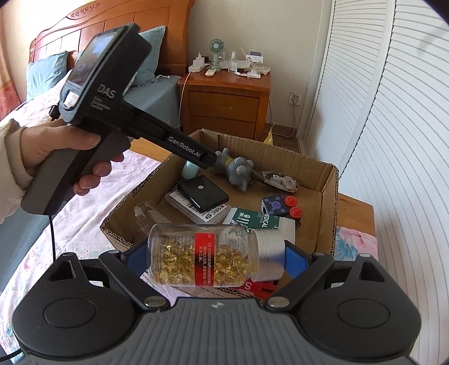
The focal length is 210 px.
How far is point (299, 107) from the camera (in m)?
1.30
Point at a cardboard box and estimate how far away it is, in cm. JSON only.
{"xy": [325, 179], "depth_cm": 32.4}
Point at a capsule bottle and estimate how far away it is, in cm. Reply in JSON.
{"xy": [202, 259], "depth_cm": 11.3}
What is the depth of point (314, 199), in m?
0.33
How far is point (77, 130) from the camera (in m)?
0.13
